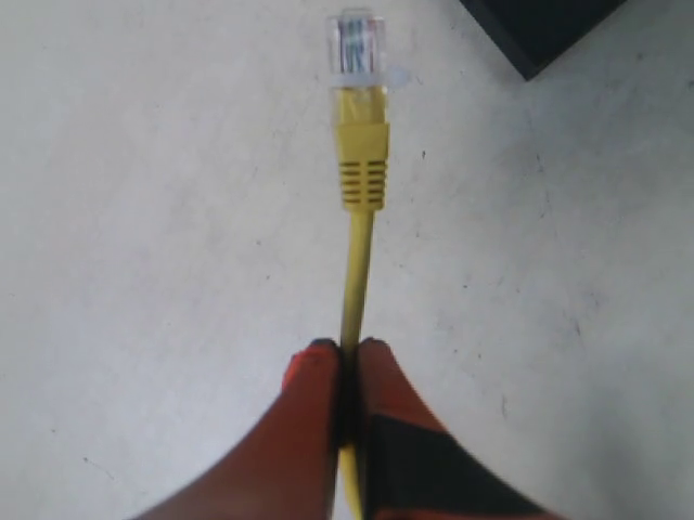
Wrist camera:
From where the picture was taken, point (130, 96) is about 21.2 cm away.
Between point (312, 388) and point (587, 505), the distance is 15.1 cm.
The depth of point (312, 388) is 9.1 cm.
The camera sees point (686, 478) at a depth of 18.3 cm.
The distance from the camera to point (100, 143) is 21.6 cm.
